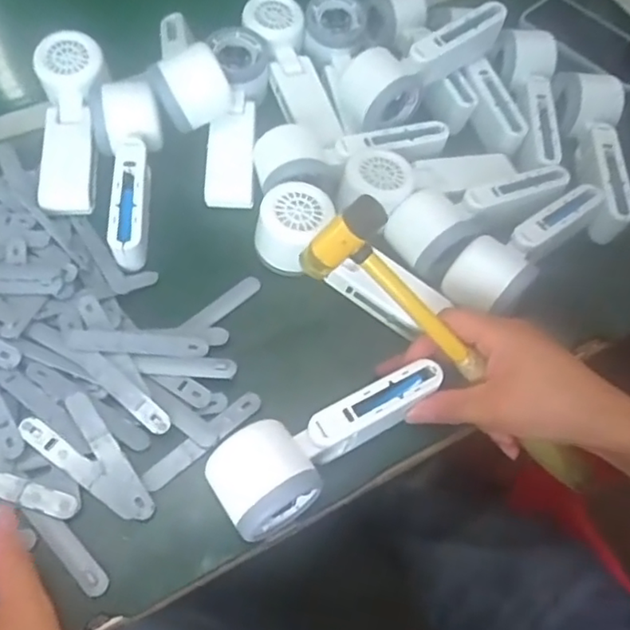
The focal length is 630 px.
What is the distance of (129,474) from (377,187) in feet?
0.90

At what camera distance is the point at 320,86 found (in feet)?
1.84

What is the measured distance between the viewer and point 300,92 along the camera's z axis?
21.93 inches

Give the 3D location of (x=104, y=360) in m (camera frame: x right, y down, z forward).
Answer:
(-0.144, 0.031, 0.429)

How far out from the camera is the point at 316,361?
475 millimetres

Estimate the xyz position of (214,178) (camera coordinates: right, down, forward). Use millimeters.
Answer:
(-83, -112, 512)

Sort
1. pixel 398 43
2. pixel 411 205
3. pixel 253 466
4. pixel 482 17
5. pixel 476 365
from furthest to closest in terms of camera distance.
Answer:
pixel 398 43
pixel 482 17
pixel 411 205
pixel 476 365
pixel 253 466

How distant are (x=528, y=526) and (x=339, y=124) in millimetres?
425

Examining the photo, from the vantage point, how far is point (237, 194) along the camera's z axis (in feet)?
1.69

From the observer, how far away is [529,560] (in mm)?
580

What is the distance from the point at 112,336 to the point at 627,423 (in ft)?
1.12

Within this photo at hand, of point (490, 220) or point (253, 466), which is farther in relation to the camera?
point (490, 220)

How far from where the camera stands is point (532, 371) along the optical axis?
396 millimetres

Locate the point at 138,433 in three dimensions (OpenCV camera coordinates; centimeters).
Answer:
(-11.8, 7.9, 42.0)

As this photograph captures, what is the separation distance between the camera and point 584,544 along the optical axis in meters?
0.61

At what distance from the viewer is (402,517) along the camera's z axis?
640 millimetres

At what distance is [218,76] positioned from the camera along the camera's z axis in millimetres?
508

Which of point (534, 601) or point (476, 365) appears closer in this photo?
point (476, 365)

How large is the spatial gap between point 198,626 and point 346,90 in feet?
1.57

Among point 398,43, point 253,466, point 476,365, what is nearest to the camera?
point 253,466

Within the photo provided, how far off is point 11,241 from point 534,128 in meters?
0.44

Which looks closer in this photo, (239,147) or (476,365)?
(476,365)

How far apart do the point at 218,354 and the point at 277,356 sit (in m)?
0.04
